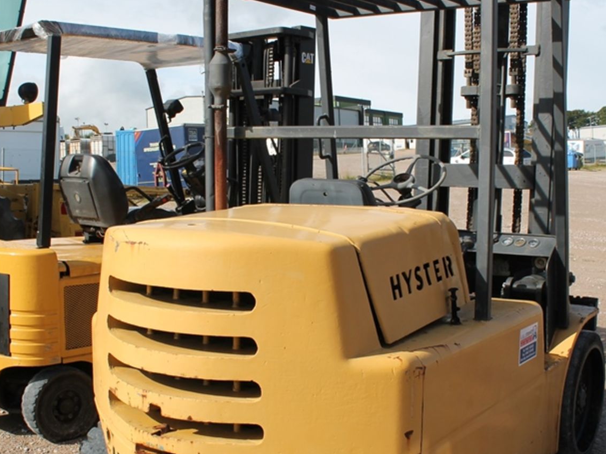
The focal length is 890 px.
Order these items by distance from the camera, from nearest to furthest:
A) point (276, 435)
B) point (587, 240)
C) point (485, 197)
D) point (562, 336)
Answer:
point (276, 435), point (485, 197), point (562, 336), point (587, 240)

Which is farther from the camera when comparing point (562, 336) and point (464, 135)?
point (562, 336)

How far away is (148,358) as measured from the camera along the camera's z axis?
3.17 meters

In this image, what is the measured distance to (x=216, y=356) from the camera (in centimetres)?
304

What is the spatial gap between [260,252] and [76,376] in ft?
9.65

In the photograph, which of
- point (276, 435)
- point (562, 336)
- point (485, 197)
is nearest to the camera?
point (276, 435)

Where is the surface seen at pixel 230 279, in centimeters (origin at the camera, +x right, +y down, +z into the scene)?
(-25, 18, 301)

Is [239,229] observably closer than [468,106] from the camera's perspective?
Yes

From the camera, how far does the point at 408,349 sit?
3.17 m

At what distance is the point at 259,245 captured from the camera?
2.99 meters

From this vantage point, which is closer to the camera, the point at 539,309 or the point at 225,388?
the point at 225,388

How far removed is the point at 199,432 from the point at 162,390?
0.66ft

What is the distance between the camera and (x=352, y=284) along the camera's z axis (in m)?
3.04

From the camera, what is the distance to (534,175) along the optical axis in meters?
5.01

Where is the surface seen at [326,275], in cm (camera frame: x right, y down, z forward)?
(8, 16, 296)

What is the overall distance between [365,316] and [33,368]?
3.26 metres

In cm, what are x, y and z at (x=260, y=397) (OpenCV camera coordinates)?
(-15, 58, 302)

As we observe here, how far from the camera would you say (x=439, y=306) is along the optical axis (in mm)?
3624

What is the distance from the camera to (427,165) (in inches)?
223

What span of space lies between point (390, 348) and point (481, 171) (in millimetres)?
919

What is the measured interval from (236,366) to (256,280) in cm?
31

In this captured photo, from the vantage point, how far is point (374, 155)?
4074cm

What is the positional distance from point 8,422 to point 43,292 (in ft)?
3.85
